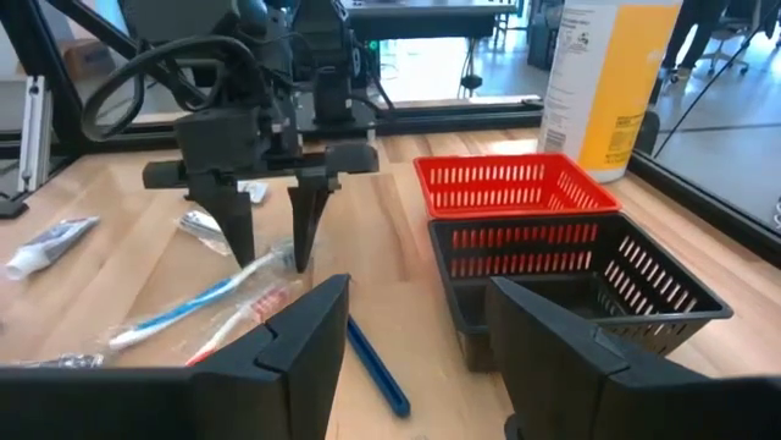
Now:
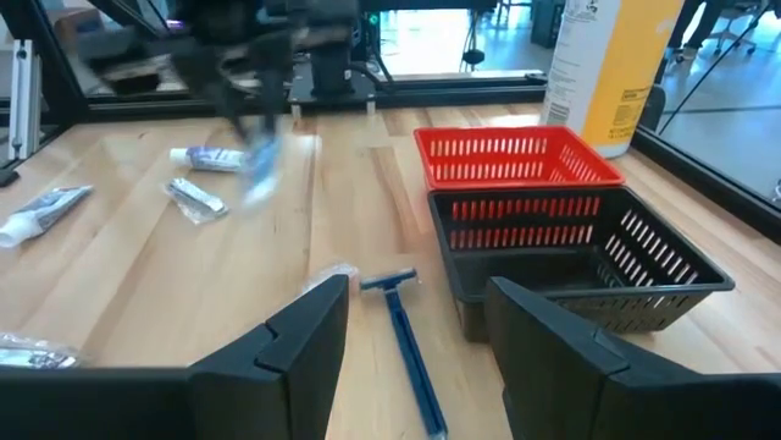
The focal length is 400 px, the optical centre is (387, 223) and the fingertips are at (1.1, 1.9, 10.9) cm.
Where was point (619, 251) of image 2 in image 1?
[618, 277]
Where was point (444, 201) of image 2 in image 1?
[445, 228]
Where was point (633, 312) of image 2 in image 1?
[634, 339]
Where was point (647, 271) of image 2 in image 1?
[646, 298]
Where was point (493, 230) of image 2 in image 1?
[493, 257]
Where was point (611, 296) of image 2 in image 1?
[613, 325]
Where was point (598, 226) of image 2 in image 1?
[597, 252]
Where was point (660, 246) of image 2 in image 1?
[658, 272]
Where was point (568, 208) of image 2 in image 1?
[566, 235]
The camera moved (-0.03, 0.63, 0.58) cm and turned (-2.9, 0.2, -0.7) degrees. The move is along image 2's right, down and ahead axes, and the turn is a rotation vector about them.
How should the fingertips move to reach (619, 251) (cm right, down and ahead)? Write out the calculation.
In image 1: (618, 277)
Lens distortion: small
With the camera's turn undone = (618, 277) rotated by (2.9, -0.2, 0.7) degrees = (614, 259)
Disparity in y = 259 - 251 = 8 px, too small to triangulate
Depth by eye ≈ 29.6 cm
Right of the camera ≈ 17.3 cm
Down from the camera ≈ 2.0 cm
From the fingertips = (right, down, depth) - fingertips = (17.3, 2.0, 29.6) - (1.1, 1.9, 10.9) = (16.2, 0.1, 18.7) cm
Between the fingers? no
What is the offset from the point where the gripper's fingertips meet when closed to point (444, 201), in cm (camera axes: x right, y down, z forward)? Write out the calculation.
In image 1: (445, 228)
Lens distortion: small
With the camera's turn undone = (445, 228) rotated by (2.9, -0.2, 0.7) degrees = (444, 208)
Disparity in y = 208 - 201 = 7 px, too small to triangulate
Depth by eye ≈ 29.0 cm
Right of the camera = (x - centre x) × depth / focal length = (444 - 387) × 29.0 / 400 = 4.1 cm
Down from the camera = (y - centre y) × depth / focal length = (201 - 223) × 29.0 / 400 = -1.6 cm
From the fingertips = (right, down, depth) - fingertips = (4.1, -1.6, 29.0) - (1.1, 1.9, 10.9) = (3.0, -3.5, 18.1) cm
Between the fingers? no
